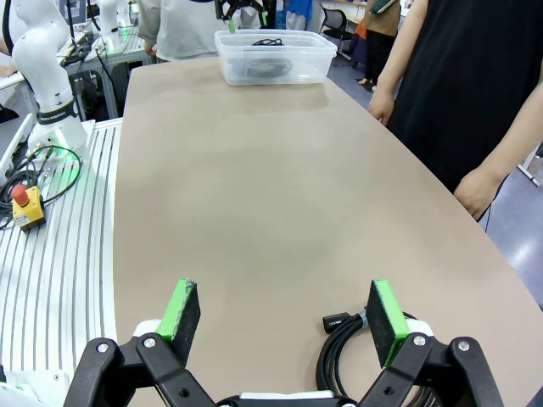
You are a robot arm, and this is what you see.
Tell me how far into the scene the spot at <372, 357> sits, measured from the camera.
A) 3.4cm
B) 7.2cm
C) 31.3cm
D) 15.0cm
C
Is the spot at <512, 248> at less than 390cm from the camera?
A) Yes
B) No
A
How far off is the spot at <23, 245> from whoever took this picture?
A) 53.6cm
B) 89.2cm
A
